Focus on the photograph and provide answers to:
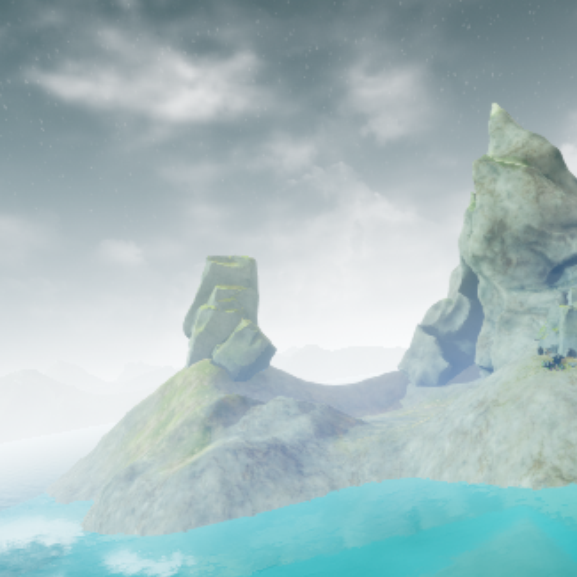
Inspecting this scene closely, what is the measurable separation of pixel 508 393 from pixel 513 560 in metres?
13.9

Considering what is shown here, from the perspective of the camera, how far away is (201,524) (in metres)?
39.1

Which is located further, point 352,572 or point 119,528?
point 119,528

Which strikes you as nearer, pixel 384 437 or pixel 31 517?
pixel 384 437

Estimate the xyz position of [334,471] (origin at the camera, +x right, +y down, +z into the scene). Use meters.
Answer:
(3.76, 14.39, 43.44)

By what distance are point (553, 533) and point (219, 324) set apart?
52154 millimetres

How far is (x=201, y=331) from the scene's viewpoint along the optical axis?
240 feet

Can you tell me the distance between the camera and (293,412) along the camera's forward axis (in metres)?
51.4

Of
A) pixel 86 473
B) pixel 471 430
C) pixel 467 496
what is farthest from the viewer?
pixel 86 473

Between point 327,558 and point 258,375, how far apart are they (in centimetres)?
3822

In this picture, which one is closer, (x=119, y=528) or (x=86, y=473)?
(x=119, y=528)

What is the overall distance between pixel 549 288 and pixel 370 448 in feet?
73.6

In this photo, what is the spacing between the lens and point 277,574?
108 feet

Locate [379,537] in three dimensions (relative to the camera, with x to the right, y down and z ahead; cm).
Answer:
(587, 1602, 3484)

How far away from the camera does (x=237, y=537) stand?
37646 mm

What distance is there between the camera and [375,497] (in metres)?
40.0

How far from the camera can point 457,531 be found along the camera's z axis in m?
32.4

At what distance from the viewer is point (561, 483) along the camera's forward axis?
29939 millimetres

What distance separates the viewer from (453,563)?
2870 cm

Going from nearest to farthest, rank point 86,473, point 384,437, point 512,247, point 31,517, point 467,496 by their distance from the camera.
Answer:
1. point 467,496
2. point 384,437
3. point 512,247
4. point 31,517
5. point 86,473

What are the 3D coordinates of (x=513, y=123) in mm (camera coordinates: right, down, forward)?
(23749, -17172, 57738)

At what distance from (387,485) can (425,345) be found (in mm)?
31291

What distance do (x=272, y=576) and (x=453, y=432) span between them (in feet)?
52.8
